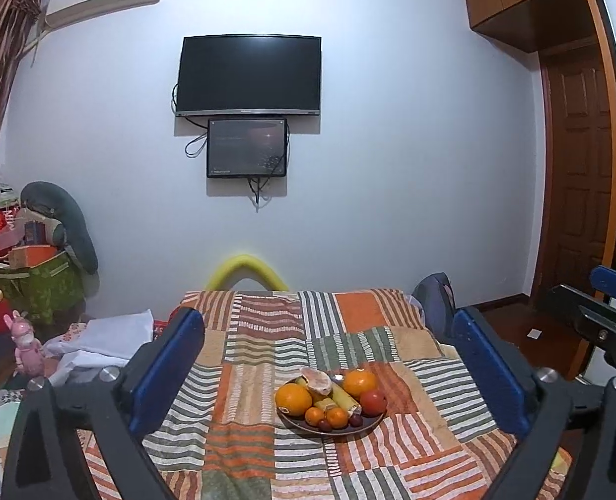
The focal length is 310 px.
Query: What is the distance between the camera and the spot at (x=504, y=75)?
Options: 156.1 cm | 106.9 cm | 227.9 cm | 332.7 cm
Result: 156.1 cm
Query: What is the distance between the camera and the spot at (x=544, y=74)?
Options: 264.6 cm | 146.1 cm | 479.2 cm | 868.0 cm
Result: 146.1 cm
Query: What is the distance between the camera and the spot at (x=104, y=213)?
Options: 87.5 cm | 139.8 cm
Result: 139.8 cm
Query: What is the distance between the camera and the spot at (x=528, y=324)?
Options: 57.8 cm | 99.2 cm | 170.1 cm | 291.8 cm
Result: 170.1 cm
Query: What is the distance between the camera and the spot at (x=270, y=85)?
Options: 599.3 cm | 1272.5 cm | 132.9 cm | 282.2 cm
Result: 132.9 cm
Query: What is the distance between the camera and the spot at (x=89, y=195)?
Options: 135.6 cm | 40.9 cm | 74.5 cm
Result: 135.6 cm
